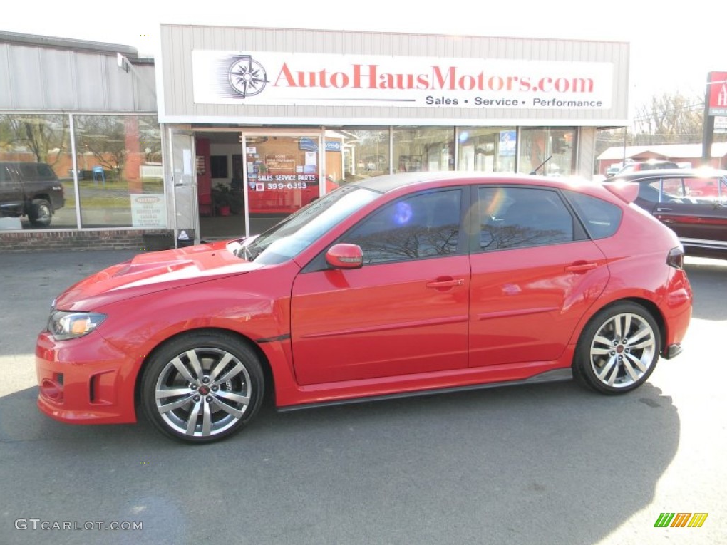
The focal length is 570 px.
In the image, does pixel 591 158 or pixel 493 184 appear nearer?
pixel 493 184

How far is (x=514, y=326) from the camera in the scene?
3.91 metres

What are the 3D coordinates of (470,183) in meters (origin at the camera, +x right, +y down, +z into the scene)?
(0.75, -0.62, 4.01)

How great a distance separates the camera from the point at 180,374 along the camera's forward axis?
3.42 metres

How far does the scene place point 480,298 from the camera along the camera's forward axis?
3802 millimetres

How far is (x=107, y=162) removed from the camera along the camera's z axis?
1169 centimetres

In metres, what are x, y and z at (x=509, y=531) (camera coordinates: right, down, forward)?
(0.69, 1.22, 2.69)

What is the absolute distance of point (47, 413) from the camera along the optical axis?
3407mm

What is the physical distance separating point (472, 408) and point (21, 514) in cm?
277

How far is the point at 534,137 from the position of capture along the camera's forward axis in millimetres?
12491

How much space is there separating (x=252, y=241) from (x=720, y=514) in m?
3.45

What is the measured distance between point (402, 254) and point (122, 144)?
9.73 metres

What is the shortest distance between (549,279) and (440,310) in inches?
32.9

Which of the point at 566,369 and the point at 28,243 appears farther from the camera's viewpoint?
the point at 28,243

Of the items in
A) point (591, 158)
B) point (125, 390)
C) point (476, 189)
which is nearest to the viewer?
point (125, 390)

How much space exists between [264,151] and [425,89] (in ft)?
11.3

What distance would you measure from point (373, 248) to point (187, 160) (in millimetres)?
8622

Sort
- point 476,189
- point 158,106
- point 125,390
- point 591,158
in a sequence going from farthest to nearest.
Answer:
point 591,158 > point 158,106 > point 476,189 > point 125,390

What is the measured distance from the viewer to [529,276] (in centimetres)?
390

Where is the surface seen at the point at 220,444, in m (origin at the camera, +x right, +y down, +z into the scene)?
(-0.88, 1.06, 3.52)

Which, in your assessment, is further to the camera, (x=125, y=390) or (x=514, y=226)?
(x=514, y=226)

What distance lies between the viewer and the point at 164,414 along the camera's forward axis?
341cm

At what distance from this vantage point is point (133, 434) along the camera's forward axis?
3.67 metres
